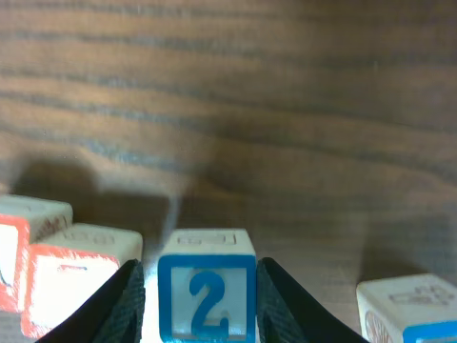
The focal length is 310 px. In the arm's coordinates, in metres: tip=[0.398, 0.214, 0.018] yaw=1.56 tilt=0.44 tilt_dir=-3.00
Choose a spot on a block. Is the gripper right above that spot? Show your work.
Block: pixel (206, 270)
Going straight down, the gripper lands at: (195, 283)
Gap right in the image ≈ 0.003 m
Gap up in the image ≈ 0.008 m
Image right, in the arm's axes = (cos(yaw), sin(yaw)) = (cos(1.56), sin(1.56)) = (0.011, 1.000)
Image up, in the arm's axes = (-sin(yaw), cos(yaw)) = (-1.000, 0.011)
Move = gap right × image right + gap up × image up = 0.003 × (0.011, 1.000) + 0.008 × (-1.000, 0.011) = (-0.008, 0.003) m
New position = tip + move = (0.398, 0.214) + (-0.008, 0.003) = (0.390, 0.217) m
Distance to move = √((-0.008)² + 0.003²) = 0.009 m
Lined up (within 0.02 m)? 0.009 < 0.02, so yes
